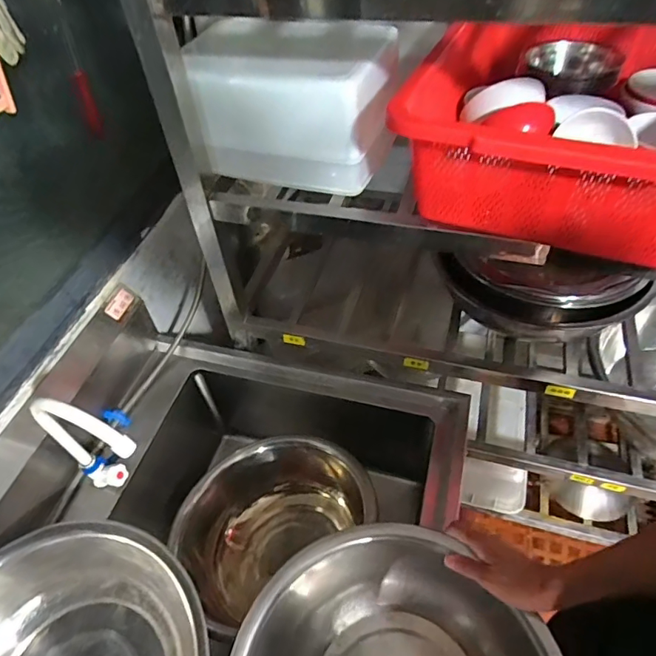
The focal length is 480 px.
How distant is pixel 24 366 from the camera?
77.6 cm

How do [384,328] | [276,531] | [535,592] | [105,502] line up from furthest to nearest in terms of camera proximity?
[384,328], [276,531], [105,502], [535,592]

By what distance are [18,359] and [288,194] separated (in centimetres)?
51.4

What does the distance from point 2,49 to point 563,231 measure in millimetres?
791

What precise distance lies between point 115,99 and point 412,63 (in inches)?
20.75

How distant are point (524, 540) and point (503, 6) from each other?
1441 millimetres

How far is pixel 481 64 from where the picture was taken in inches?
35.31

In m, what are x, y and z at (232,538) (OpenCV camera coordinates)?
(-0.172, 0.375, 0.850)

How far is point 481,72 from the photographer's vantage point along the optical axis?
930 millimetres

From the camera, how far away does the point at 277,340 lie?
0.979 meters

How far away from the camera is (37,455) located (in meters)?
0.833

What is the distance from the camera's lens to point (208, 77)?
0.678 metres

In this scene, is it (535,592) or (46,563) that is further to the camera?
(46,563)

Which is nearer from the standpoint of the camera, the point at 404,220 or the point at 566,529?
the point at 404,220

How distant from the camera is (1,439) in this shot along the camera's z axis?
0.769 metres

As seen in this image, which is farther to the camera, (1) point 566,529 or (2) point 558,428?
(2) point 558,428

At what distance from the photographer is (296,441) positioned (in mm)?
975

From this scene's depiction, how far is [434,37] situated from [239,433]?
2.956 feet

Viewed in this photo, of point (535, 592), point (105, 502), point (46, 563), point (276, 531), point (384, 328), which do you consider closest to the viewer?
point (535, 592)

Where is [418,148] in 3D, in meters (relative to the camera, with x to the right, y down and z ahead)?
(0.109, -0.218, 0.588)

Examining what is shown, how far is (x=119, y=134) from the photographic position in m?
0.856

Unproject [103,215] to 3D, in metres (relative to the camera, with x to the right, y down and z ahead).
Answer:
(-0.421, -0.209, 0.886)

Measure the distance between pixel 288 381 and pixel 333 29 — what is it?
0.608 m
